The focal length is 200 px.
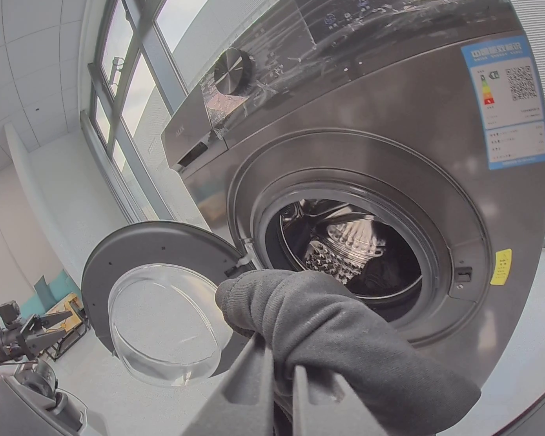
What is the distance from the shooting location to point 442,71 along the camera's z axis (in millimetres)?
114

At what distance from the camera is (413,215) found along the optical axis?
20.5cm

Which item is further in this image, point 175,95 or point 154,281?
point 175,95

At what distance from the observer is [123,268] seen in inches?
14.53

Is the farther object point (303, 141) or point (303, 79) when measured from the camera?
point (303, 141)

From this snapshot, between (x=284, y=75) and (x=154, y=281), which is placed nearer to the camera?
(x=284, y=75)

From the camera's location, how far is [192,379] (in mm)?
365

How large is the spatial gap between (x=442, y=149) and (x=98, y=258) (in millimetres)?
585

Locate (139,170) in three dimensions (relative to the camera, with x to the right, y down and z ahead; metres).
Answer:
(-1.688, -0.607, 2.285)

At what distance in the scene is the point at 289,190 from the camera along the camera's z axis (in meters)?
0.29

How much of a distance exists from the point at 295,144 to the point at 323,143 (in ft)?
0.12

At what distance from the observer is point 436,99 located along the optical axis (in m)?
0.13

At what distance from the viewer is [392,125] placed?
0.17 metres

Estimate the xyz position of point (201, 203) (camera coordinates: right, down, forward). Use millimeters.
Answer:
(-162, -34, 454)

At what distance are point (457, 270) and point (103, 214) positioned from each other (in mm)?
4078

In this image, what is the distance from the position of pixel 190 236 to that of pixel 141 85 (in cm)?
190.8

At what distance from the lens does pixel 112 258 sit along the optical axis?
14.09 inches
